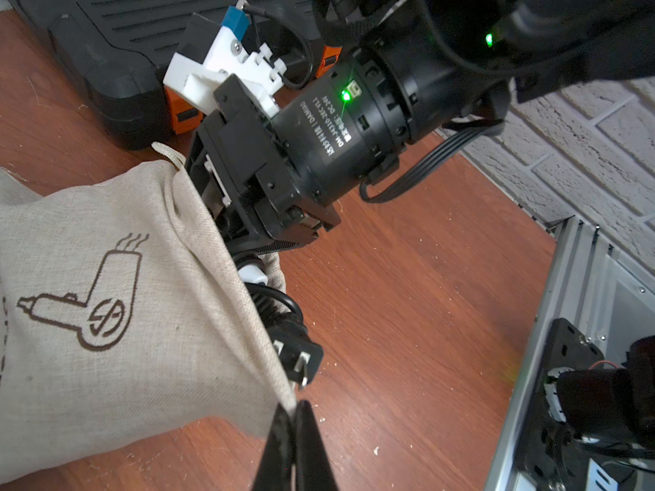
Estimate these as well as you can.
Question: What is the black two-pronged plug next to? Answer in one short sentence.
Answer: The plug is next to the open edge of the beige bag.

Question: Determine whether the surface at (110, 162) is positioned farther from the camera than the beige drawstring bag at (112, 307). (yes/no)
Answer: Yes

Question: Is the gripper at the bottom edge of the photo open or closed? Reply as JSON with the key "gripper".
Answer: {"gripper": "closed"}

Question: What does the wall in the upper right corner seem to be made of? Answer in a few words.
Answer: White-painted brick, or brick-look panelling

